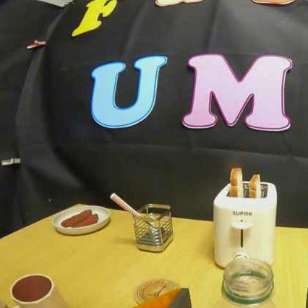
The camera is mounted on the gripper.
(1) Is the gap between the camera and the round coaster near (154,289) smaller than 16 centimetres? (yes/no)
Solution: no
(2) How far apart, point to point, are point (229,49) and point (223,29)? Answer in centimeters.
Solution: 12 centimetres
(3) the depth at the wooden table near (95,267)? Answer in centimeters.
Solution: 45 centimetres
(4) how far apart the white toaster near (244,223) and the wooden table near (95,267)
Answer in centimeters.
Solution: 33 centimetres
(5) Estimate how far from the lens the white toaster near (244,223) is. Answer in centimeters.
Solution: 37 centimetres
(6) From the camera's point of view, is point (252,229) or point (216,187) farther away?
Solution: point (216,187)
